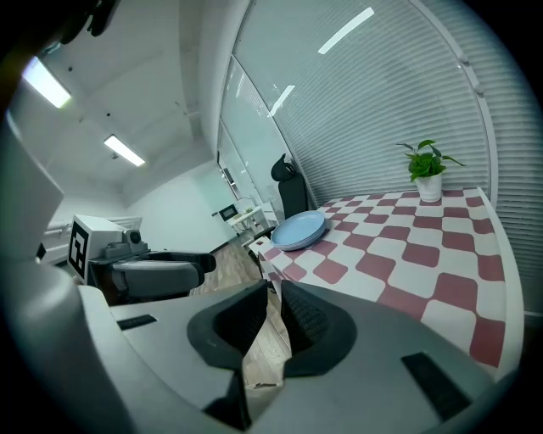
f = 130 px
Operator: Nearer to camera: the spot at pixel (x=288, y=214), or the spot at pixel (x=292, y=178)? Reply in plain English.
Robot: The spot at pixel (x=292, y=178) is nearer the lens.
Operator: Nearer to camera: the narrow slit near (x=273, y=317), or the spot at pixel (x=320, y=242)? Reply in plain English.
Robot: The spot at pixel (x=320, y=242) is nearer the lens.
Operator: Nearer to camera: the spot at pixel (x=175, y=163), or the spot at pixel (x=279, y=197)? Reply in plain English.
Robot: The spot at pixel (x=279, y=197) is nearer the lens.
